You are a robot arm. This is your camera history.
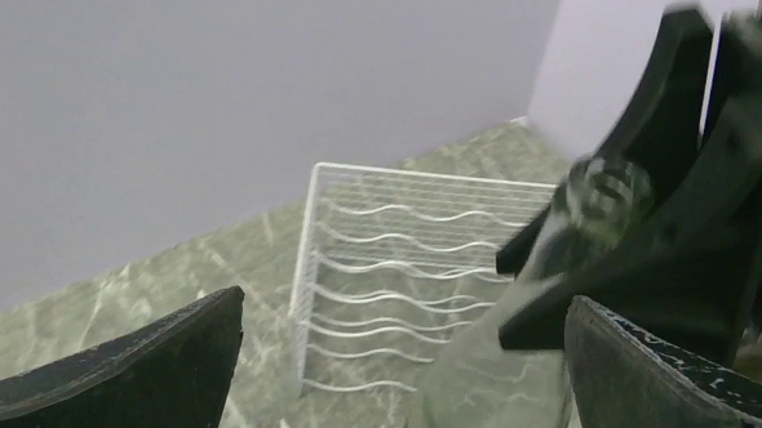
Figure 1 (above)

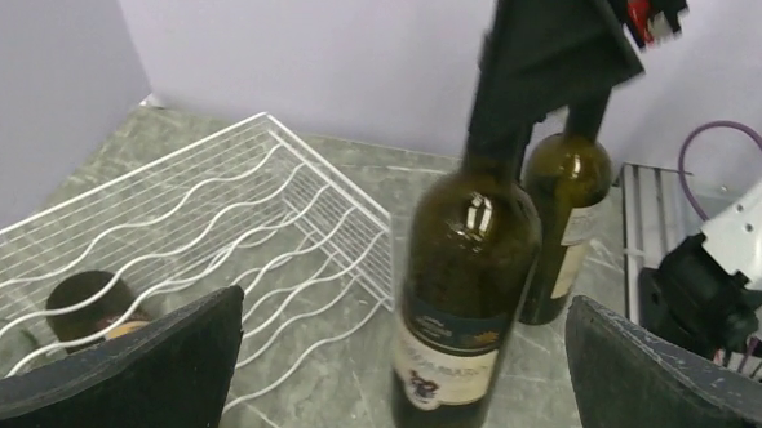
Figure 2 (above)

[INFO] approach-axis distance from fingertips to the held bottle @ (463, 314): 86 mm.
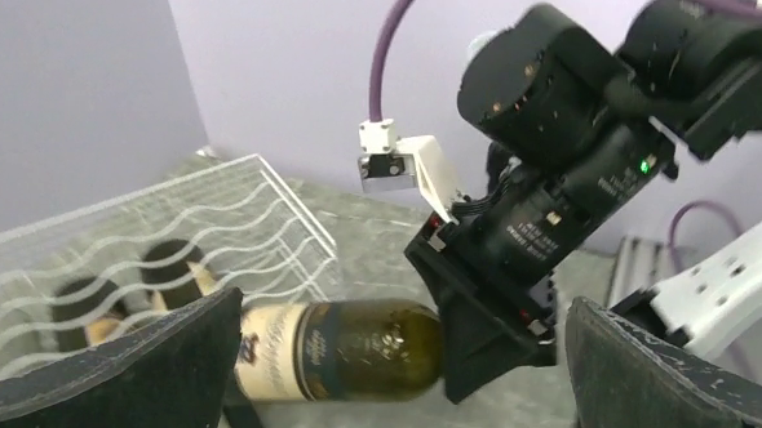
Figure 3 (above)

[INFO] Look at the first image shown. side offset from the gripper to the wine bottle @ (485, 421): 34 mm right.
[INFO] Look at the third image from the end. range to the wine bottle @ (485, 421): 256 mm.
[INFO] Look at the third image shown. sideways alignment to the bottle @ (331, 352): 57 mm left.
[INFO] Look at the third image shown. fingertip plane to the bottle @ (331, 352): 95 mm.
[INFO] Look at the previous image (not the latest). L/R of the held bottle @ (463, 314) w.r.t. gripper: Right.
